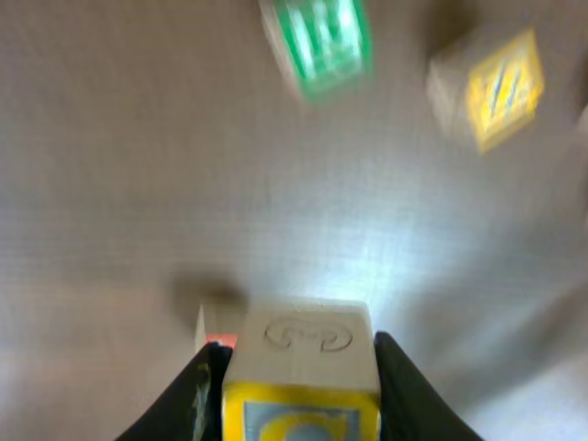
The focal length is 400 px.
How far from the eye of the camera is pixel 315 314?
95 mm

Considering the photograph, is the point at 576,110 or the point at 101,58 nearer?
the point at 101,58

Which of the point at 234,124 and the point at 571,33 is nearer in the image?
the point at 234,124

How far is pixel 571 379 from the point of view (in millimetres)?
376

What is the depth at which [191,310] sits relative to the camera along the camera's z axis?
0.22 meters

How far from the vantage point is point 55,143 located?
165 millimetres

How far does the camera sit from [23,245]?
18.2 cm

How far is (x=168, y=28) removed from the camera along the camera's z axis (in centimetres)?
15.7

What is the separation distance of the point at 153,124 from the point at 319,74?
7.4cm

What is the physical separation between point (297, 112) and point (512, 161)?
0.459 feet

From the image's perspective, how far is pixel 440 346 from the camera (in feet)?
0.98

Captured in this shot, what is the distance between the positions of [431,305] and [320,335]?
0.21 m

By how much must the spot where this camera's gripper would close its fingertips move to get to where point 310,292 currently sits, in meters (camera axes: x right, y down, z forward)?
(0.012, 0.009, 0.146)

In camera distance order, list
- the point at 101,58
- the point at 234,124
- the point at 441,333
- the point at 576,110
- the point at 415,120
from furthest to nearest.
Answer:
the point at 441,333 → the point at 576,110 → the point at 415,120 → the point at 234,124 → the point at 101,58

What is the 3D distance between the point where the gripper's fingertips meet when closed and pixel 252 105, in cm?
12.2

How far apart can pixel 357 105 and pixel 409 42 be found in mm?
37

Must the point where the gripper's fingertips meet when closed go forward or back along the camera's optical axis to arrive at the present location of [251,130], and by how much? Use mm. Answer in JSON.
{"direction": "forward", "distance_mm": 90}

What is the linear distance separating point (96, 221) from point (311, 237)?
4.31 inches

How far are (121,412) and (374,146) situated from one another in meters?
0.22

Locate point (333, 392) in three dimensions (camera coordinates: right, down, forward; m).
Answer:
(0.007, 0.031, 0.071)

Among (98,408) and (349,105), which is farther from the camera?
(98,408)

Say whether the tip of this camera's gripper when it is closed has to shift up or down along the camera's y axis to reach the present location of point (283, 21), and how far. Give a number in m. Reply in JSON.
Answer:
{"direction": "up", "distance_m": 0.106}

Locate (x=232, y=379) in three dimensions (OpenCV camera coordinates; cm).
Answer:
(-1.2, 3.0, 7.5)

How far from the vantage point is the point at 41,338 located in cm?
20.8

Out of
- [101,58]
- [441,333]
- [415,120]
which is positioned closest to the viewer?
[101,58]

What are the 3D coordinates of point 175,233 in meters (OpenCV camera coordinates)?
(-0.059, 0.006, 0.199)

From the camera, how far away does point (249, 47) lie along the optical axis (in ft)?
0.55
